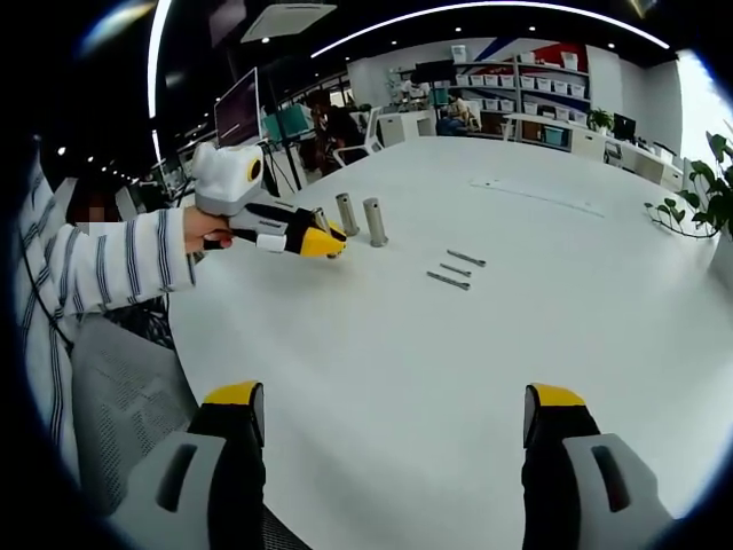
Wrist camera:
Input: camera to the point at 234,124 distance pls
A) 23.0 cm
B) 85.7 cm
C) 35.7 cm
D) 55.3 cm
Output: D) 55.3 cm
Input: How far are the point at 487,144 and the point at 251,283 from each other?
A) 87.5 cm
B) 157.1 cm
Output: A) 87.5 cm
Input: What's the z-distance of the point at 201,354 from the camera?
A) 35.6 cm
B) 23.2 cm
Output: B) 23.2 cm
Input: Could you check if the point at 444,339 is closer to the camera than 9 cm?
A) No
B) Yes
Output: A) No
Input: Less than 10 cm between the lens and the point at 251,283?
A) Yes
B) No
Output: B) No
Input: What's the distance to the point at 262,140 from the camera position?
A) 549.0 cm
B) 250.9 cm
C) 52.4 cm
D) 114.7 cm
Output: C) 52.4 cm
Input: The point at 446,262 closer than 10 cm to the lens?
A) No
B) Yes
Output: A) No
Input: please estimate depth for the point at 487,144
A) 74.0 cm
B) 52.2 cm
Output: A) 74.0 cm
